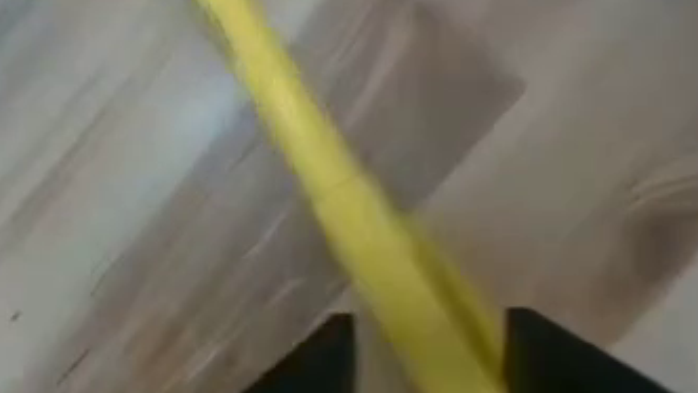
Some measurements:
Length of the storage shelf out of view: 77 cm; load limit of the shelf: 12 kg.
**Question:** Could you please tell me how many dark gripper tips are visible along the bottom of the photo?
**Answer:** Two

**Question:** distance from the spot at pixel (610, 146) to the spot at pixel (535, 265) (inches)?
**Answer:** 1.1 in

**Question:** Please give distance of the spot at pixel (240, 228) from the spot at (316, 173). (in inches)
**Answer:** 0.7 in

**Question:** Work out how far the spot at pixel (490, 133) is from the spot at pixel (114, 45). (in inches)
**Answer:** 2.9 in

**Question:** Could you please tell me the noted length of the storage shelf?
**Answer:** The storage shelf is noted as 77 cm long.

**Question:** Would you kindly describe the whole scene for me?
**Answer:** The view is blurry and looks down on a surface with a wood-grain pattern in brown and grey tones. A long yellow object runs diagonally from the top towards the bottom, where two dark shapes can be seen at the edge.

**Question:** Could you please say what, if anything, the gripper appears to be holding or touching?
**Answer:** A long yellow object, possibly; contact is unclear

